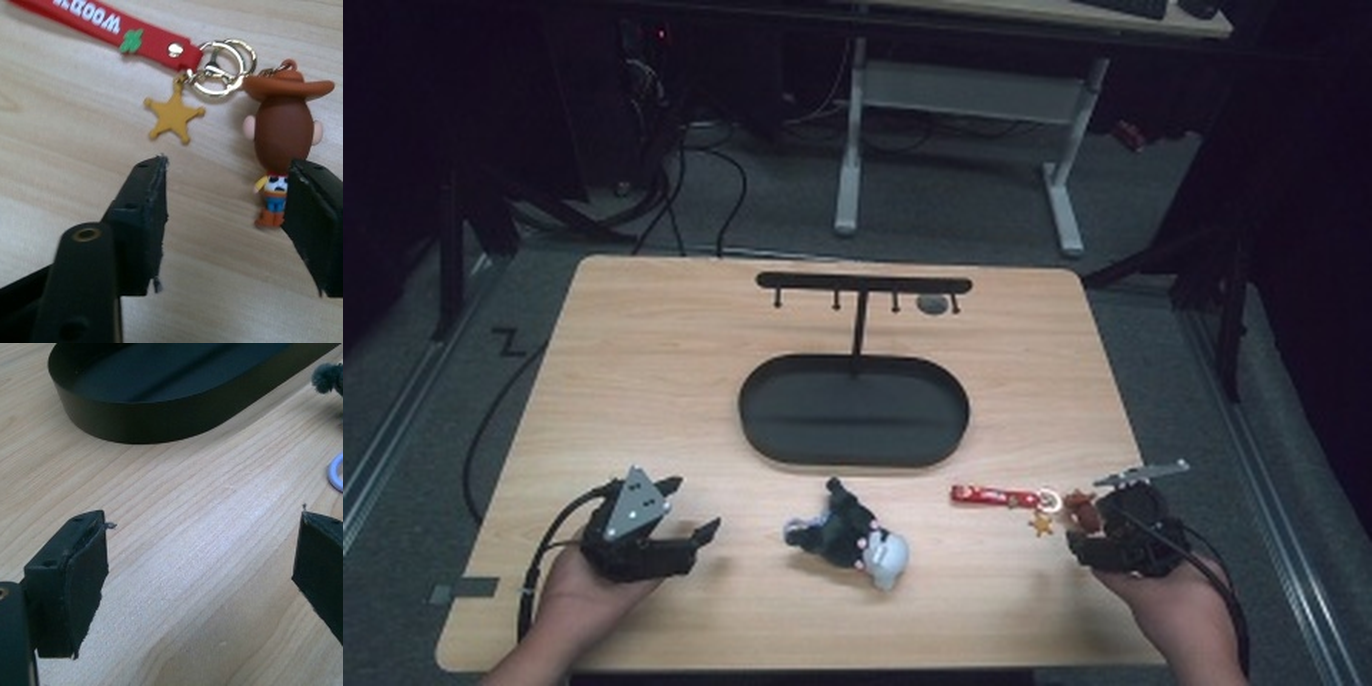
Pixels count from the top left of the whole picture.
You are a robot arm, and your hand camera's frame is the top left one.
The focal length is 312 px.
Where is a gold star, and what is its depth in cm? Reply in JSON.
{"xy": [174, 114], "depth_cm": 15.5}
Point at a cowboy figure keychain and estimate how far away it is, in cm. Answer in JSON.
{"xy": [285, 129], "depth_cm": 13.4}
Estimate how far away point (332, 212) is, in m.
0.075
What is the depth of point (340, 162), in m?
0.159
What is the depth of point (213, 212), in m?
0.152
